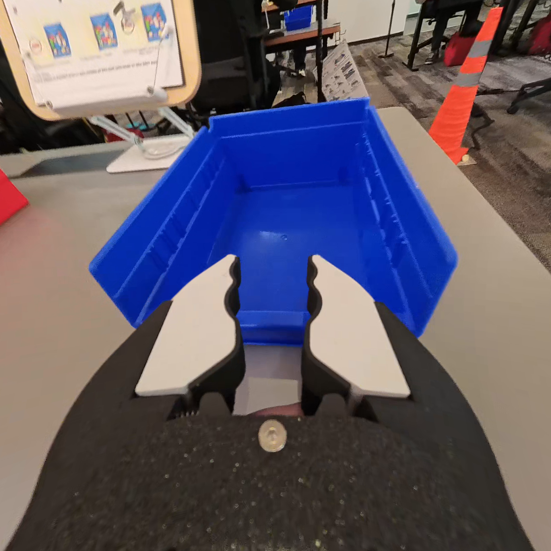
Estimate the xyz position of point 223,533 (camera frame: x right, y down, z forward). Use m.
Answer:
(-0.008, 0.042, 0.038)

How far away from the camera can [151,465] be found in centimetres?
4.5

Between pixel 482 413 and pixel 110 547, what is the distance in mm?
208

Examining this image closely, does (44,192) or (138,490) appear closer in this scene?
(138,490)

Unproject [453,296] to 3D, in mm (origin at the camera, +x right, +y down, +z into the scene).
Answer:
(163, 19, 212)

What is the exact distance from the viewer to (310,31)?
1564 millimetres

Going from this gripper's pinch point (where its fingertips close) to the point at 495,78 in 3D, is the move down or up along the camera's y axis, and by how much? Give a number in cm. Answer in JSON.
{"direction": "up", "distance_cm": 212.2}

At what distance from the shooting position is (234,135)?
13.09 inches

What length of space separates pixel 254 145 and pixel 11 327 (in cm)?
37.3

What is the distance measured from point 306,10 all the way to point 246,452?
8.766ft

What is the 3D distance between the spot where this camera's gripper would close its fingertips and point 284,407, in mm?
112

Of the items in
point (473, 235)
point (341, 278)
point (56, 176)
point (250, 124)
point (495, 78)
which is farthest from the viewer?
point (495, 78)

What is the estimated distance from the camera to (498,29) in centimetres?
243.3

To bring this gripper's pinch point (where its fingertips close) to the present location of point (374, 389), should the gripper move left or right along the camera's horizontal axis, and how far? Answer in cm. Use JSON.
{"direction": "right", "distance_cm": 2.7}

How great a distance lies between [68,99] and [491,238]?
0.648 meters

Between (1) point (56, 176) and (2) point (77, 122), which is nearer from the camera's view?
(1) point (56, 176)

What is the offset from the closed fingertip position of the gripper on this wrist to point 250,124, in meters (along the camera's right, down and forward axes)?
(-0.034, -0.200, 0.178)

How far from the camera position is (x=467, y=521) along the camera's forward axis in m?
0.039

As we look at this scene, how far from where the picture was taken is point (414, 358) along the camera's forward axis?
0.071 meters

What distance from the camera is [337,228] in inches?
11.41

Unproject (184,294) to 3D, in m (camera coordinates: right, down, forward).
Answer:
(-0.037, 0.008, 0.095)

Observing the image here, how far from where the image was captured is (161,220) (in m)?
0.210

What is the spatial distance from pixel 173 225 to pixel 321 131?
239 mm

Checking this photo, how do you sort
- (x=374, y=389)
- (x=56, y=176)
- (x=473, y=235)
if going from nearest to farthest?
(x=374, y=389)
(x=473, y=235)
(x=56, y=176)

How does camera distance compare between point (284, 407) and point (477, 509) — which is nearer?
point (477, 509)

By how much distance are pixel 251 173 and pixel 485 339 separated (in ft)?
1.150

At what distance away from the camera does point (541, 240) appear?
106.5 centimetres
